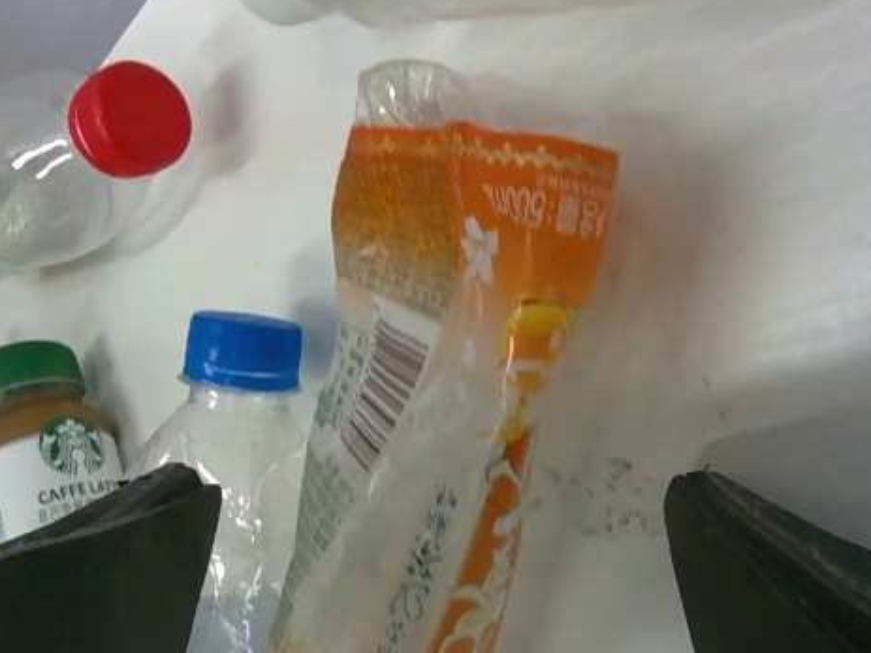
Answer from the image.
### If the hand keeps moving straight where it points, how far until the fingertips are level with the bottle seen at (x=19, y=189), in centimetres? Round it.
Around 14 centimeters

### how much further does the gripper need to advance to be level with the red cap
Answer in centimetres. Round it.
Around 13 centimeters

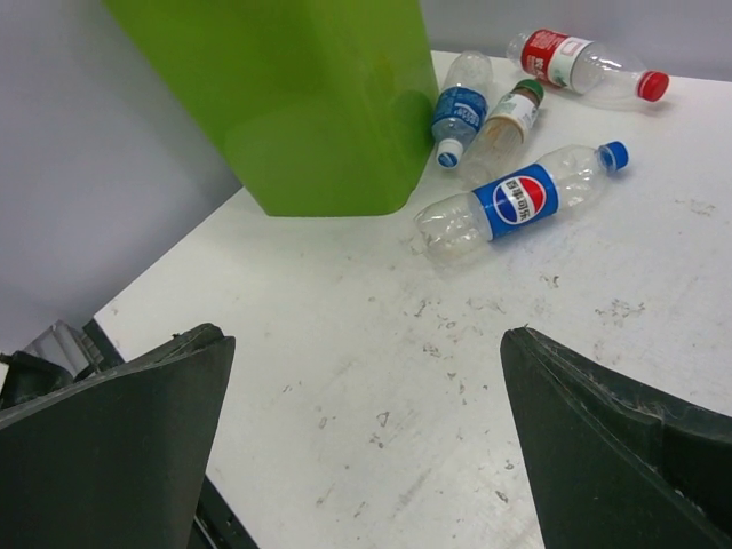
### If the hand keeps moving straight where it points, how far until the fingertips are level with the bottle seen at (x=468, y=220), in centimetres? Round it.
Around 29 centimeters

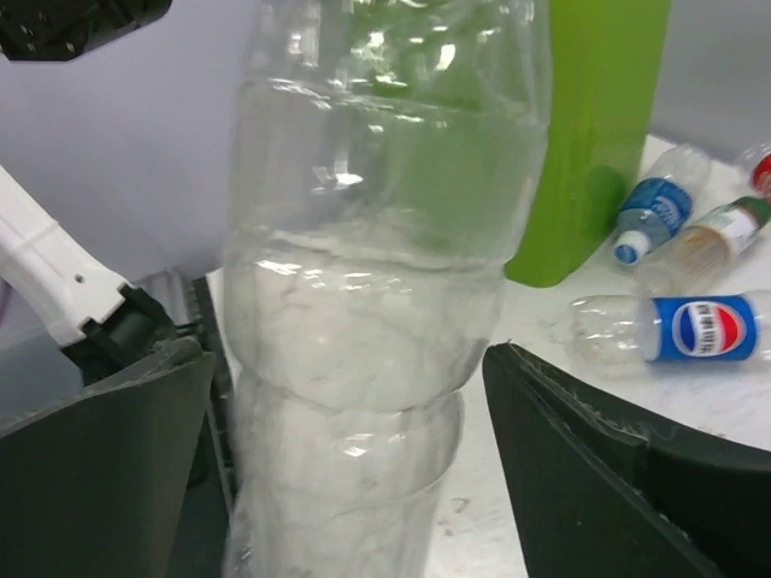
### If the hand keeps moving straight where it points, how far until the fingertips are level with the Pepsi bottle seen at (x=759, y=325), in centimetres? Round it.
Around 17 centimeters

